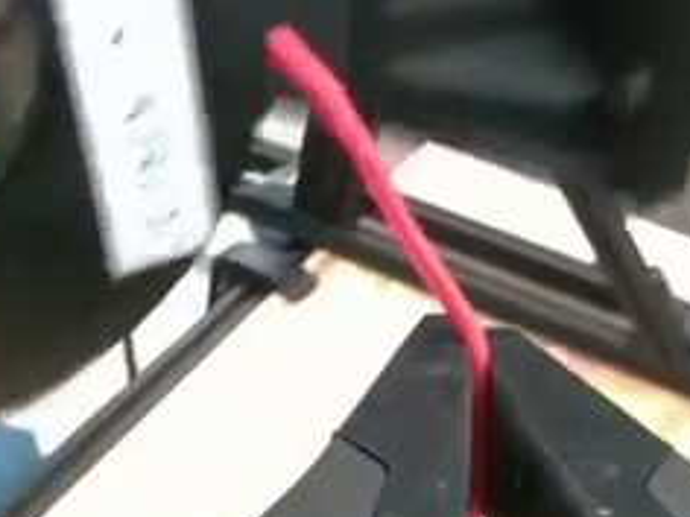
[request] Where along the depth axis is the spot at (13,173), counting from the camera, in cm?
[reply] 7.4
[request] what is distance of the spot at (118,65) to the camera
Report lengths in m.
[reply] 0.075
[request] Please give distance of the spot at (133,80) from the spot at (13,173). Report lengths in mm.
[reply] 12
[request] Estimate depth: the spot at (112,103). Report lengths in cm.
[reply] 7.6
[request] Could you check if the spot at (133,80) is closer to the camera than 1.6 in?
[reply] no
